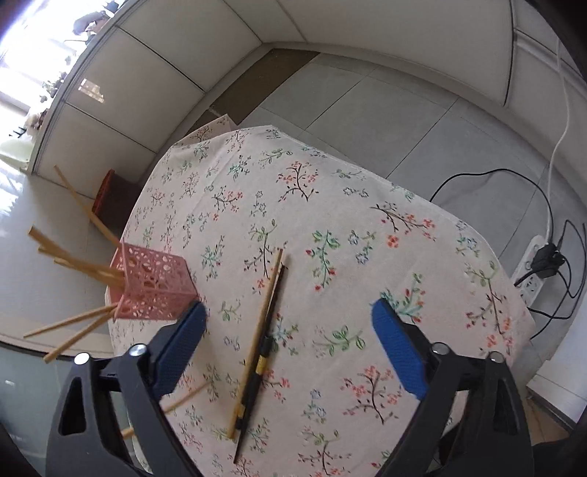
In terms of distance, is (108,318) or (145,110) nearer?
(108,318)

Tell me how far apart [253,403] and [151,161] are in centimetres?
120.2

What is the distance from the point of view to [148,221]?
0.39 meters

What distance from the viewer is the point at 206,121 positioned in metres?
0.93

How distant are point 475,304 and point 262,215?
0.730 feet

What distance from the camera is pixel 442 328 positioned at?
13.2 cm

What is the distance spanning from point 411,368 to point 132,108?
1.21 m

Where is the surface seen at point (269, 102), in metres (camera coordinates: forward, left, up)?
(0.728, 0.076, 0.527)

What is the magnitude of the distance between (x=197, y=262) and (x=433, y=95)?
2.218ft

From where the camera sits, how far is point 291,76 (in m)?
0.72

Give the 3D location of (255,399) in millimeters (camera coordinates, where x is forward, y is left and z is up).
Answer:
(190, 35, -160)

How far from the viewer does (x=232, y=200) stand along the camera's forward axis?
0.906 feet

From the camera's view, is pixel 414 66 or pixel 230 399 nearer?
pixel 230 399

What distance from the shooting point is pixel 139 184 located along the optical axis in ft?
3.30

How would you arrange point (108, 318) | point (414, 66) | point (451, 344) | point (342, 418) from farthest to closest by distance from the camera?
1. point (414, 66)
2. point (108, 318)
3. point (342, 418)
4. point (451, 344)

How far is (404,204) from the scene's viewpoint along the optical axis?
0.618 ft

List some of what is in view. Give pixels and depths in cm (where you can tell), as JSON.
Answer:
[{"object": "gold band", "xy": [259, 363]}, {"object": "power strip", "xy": [532, 279]}, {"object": "wooden chopstick", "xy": [259, 330], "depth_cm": 20.6}, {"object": "floral tablecloth", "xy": [367, 239], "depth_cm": 18.1}]

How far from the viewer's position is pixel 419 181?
0.41 m
